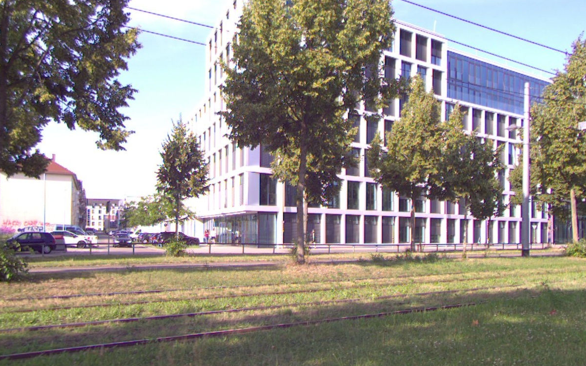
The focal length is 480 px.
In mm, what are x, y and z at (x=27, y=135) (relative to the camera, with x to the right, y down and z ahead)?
(-11571, -2032, 20086)

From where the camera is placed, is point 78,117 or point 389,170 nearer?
point 78,117

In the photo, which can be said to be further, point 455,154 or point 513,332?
point 455,154

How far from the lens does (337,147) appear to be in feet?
99.7

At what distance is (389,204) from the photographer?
5656 cm

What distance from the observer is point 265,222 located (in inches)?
1784

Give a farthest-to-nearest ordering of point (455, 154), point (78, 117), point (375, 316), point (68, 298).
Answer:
1. point (455, 154)
2. point (78, 117)
3. point (68, 298)
4. point (375, 316)

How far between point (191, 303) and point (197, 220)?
58.5 meters

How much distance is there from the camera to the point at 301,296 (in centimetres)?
973

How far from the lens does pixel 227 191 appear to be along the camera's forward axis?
48627 millimetres

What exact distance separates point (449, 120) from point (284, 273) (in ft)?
83.9

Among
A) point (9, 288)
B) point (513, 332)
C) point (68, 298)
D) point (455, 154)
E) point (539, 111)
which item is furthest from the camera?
point (539, 111)

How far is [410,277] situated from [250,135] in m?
7.19

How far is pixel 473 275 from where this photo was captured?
15.0m

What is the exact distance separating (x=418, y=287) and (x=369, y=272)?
12.8 feet

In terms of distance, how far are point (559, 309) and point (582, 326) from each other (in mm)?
2001

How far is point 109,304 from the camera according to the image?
8049mm

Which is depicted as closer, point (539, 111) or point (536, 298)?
point (536, 298)

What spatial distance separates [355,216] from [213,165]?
16.5m

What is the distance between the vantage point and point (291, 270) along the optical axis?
597 inches

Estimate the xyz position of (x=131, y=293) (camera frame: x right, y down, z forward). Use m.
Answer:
(-3.39, 2.21, 9.69)

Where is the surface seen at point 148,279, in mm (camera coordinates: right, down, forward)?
(-3757, 2401, 12146)

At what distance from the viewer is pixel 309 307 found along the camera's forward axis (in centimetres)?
848
